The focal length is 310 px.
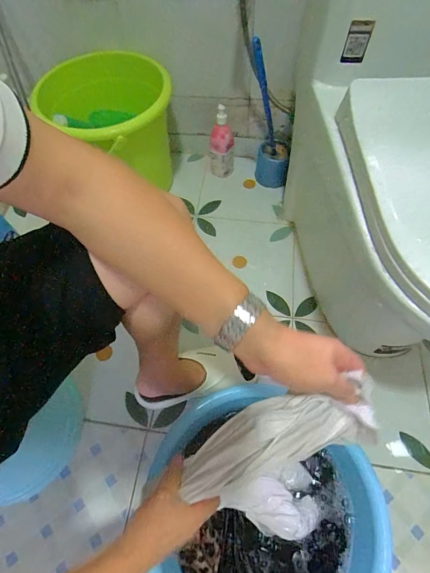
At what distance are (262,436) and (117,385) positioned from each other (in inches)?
18.30

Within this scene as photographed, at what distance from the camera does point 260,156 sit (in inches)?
38.35

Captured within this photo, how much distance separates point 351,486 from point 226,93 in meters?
1.022

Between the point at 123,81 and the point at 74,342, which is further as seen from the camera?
the point at 123,81

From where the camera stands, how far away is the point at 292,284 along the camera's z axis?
0.834 metres

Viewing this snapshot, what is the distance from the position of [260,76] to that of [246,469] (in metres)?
0.866

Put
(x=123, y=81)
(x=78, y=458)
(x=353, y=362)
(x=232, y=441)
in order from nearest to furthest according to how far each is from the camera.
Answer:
(x=353, y=362) → (x=232, y=441) → (x=78, y=458) → (x=123, y=81)

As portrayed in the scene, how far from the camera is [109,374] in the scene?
733 mm

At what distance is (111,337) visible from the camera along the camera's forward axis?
1.586 ft

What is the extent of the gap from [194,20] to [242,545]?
1134 millimetres

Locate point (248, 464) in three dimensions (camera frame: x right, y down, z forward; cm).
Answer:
(3.8, 20.8, 36.2)

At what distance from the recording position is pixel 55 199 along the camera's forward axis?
270mm

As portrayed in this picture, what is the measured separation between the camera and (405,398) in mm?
668

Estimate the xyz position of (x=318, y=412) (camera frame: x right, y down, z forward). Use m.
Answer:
(0.113, 0.137, 0.337)

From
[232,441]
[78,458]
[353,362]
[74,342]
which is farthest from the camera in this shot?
[78,458]

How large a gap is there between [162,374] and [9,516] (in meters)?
0.394

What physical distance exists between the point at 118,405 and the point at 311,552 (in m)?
0.457

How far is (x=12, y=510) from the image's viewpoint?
611mm

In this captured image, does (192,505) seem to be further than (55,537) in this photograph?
No

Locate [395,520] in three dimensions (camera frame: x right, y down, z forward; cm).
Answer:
(34.2, 44.3, 58.5)

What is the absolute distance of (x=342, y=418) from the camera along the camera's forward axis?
33.1 centimetres

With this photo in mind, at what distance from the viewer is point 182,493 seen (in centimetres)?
39.8

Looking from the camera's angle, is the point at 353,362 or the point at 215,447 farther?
the point at 215,447
